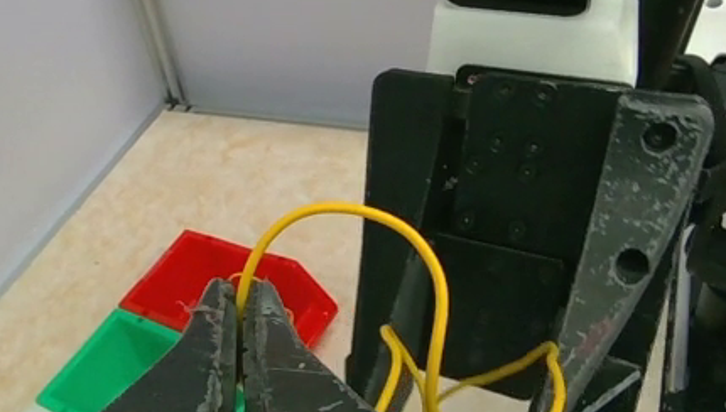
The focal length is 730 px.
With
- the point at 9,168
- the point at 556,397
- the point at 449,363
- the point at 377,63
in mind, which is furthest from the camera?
the point at 377,63

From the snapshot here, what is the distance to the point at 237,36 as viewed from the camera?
105.1cm

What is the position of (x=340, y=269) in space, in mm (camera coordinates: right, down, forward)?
(-28, 70, 816)

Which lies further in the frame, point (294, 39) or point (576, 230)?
point (294, 39)

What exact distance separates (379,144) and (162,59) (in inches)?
38.13

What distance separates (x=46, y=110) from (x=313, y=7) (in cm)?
37.9

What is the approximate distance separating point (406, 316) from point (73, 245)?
2.556ft

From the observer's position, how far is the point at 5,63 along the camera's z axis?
0.82 m

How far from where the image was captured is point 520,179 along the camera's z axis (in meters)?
0.22

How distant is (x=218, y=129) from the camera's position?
104.4cm

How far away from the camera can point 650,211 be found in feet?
0.65

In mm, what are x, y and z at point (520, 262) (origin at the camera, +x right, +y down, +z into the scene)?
(44, 16, 221)

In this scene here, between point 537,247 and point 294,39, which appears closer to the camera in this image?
point 537,247

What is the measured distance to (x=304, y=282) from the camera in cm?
72.2

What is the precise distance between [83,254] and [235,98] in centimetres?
37.5

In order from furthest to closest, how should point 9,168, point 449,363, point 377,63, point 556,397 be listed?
point 377,63, point 9,168, point 449,363, point 556,397

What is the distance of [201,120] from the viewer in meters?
1.06

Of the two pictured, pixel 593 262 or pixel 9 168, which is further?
pixel 9 168

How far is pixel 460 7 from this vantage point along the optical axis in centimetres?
22.4

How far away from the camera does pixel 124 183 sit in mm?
974

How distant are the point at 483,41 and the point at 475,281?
7.1 centimetres

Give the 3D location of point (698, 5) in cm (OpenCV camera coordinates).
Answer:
(11.6, -7.0, 27.7)
